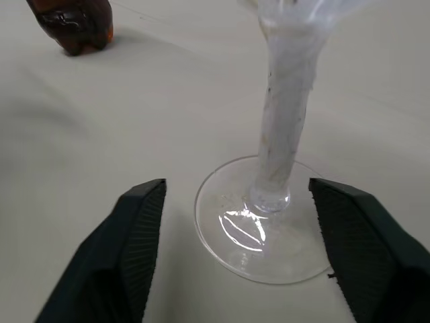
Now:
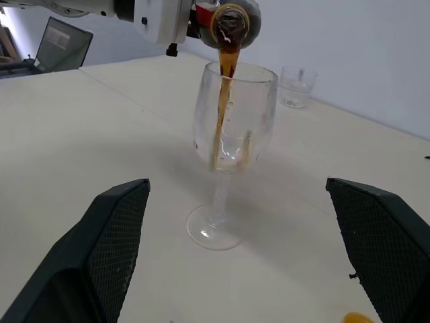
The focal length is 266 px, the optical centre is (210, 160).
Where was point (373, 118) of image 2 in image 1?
out of view
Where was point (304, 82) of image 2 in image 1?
out of view
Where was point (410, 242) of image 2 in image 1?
on the gripper
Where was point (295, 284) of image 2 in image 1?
out of view
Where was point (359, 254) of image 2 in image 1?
on the gripper
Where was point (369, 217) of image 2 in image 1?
on the gripper
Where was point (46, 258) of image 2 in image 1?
on the gripper
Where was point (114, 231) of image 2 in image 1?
on the gripper
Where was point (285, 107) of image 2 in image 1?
out of view
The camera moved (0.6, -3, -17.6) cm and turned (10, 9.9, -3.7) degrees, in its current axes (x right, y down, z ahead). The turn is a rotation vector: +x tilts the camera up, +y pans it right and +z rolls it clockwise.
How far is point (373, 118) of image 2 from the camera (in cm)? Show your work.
Same point in image 1: out of view, so can't triangulate
Depth by eye ≈ 62.1 cm
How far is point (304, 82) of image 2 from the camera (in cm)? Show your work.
Same point in image 1: out of view, so can't triangulate
Depth by eye ≈ 60.8 cm
